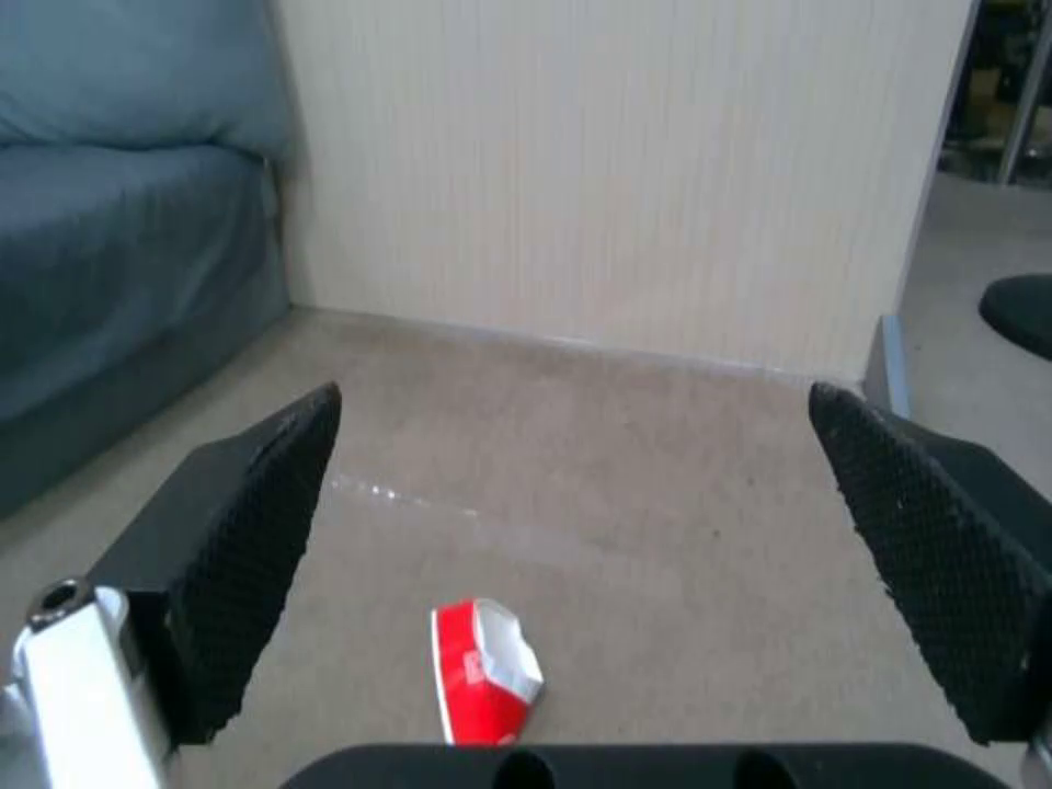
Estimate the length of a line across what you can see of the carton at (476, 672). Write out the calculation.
Actual span ≈ 10.8 cm
Edge pixels: (435, 677), (539, 666)
Span in the image = √((539 - 435)² + (677 - 666)²) = 105 px
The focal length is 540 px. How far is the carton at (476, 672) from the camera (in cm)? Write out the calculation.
Depth = focal length × actual span / span in the image = 540 × 10.8 / 105 = 55.5 cm
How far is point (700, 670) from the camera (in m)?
0.570
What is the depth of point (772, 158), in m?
0.873
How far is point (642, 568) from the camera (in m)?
0.677
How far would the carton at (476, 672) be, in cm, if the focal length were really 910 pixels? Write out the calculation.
Depth = focal length × actual span / span in the image = 910 × 10.8 / 105 = 93.6 cm
